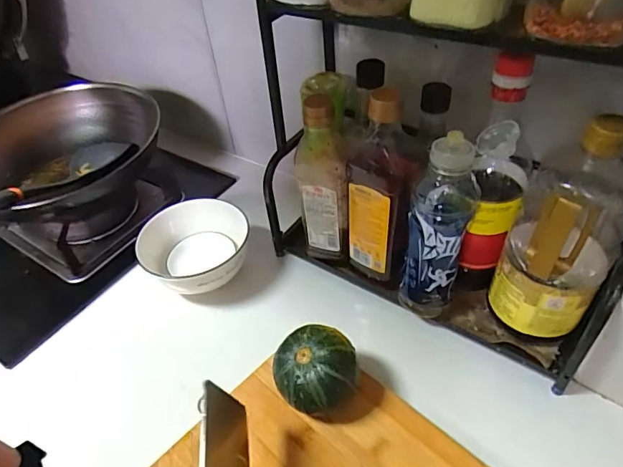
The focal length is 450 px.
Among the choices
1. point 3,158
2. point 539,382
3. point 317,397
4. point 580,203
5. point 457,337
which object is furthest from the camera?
point 3,158

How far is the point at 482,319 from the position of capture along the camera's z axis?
1.810 ft

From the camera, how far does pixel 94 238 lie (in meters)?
0.707

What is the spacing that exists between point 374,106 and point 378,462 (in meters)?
0.347

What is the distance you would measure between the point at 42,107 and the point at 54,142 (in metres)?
0.061

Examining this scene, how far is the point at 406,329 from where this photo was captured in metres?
0.568

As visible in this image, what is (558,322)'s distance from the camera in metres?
0.486

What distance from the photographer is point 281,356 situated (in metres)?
0.467

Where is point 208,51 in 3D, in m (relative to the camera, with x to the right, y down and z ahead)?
(-0.176, -0.310, 0.768)

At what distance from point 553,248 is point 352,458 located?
0.921ft

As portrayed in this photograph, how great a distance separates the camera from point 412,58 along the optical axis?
0.585m

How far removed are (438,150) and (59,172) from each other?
62.8 cm

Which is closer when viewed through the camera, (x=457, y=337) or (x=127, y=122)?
(x=457, y=337)

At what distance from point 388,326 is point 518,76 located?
318mm

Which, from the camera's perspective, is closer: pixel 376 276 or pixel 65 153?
pixel 376 276

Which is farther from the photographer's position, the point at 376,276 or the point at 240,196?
the point at 240,196

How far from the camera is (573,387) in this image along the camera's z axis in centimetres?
50.3

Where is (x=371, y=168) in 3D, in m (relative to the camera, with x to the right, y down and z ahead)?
(0.065, -0.071, 0.497)

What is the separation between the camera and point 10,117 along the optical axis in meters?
0.729

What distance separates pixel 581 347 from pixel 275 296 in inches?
14.12

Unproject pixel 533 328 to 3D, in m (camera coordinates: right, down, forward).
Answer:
(0.242, 0.104, 0.500)

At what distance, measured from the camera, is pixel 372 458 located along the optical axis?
44.7 centimetres

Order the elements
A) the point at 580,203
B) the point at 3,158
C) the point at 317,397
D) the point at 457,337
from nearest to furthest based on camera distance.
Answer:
the point at 580,203 < the point at 317,397 < the point at 457,337 < the point at 3,158
